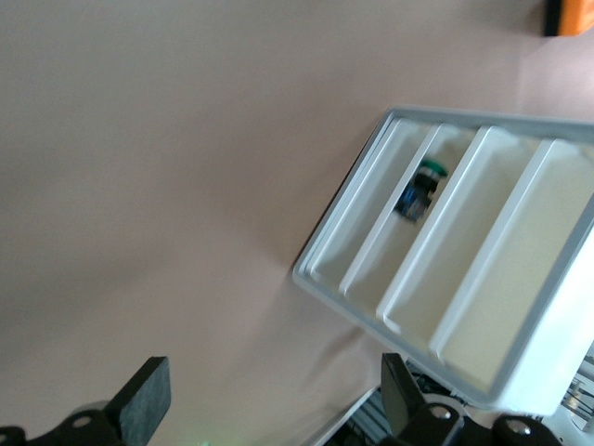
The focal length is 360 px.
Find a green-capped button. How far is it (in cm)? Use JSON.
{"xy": [420, 190], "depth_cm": 44.5}
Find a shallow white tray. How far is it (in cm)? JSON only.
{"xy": [390, 208], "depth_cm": 45.4}
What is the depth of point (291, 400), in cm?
62.0
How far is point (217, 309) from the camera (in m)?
0.456
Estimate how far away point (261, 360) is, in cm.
54.0
